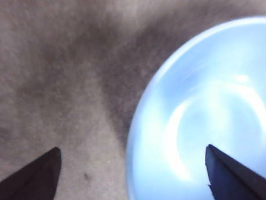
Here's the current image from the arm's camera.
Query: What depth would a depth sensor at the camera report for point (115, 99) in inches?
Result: 6.7 in
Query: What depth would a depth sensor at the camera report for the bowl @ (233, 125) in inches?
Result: 6.7 in
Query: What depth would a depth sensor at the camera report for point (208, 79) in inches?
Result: 6.4 in
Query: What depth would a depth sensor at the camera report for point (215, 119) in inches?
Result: 6.6 in
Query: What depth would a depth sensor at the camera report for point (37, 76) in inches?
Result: 6.4 in
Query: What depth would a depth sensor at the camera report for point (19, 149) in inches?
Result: 6.4 in
